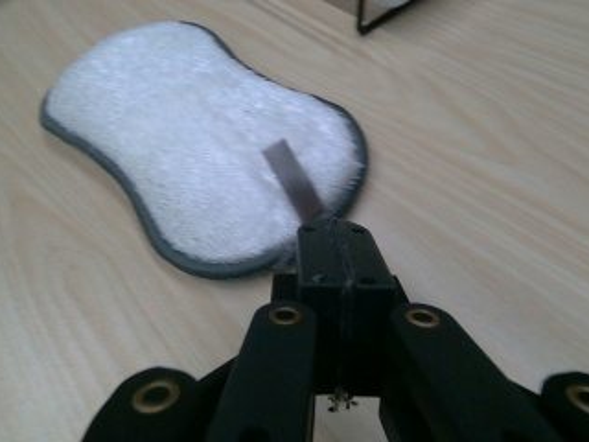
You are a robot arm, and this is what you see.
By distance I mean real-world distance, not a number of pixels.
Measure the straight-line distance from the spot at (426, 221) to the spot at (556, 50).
13.5 centimetres or so.
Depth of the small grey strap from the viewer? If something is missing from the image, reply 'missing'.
I'd estimate 15.6 centimetres.
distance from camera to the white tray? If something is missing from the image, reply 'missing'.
missing
